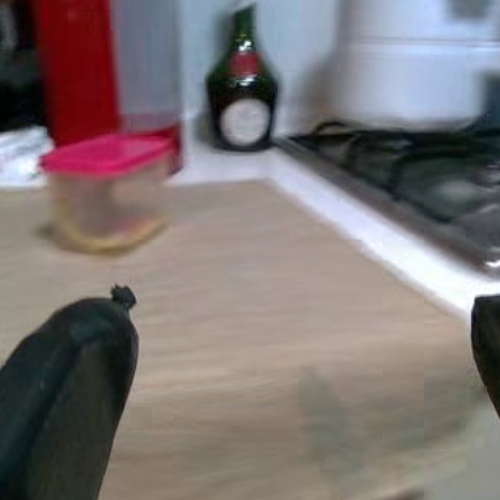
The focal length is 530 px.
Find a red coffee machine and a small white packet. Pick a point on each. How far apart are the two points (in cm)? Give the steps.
Red coffee machine: pixel (46, 38), depth ≈ 48.2 cm
Small white packet: pixel (0, 152), depth ≈ 50.6 cm
Difference in the image plane ≈ 11.2 cm
Depth difference = 50.6 − 48.2 = 2.4 cm
Total distance = √(difference in the image plane² + depth difference²) = √(11.2² + 2.4²) = 11.5 cm
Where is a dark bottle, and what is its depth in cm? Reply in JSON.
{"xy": [240, 70], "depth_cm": 65.5}
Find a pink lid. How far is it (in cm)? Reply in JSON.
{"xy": [107, 155], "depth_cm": 37.6}
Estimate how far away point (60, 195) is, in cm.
35.7
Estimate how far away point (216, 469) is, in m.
0.261
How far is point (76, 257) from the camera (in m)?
0.372
